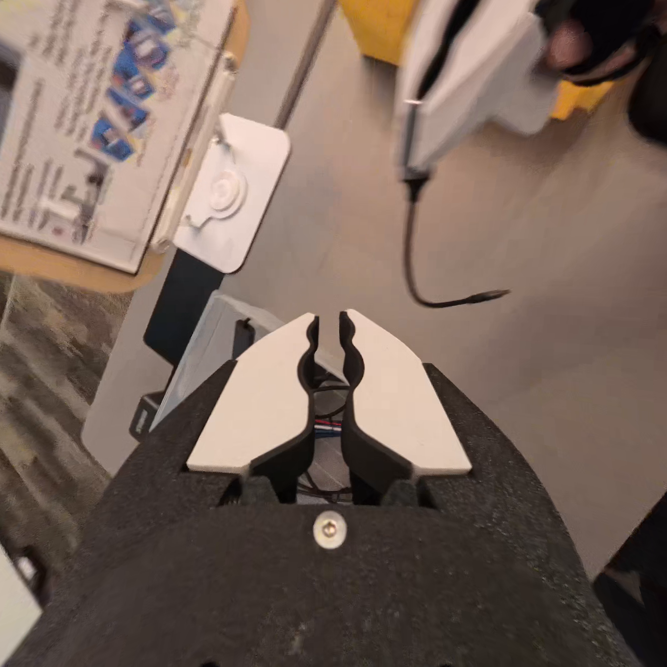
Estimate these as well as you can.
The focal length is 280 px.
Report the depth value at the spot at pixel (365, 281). The depth is 370 mm.
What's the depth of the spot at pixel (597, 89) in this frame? About 250 mm.
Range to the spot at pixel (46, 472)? Somewhere near 1897 mm.
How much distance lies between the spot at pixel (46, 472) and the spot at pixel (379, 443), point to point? 2832 mm
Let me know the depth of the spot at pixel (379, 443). It's about 68 mm away.
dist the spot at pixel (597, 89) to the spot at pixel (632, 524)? It's about 410 mm.
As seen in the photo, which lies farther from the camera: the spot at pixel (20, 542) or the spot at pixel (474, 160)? Farther: the spot at pixel (20, 542)
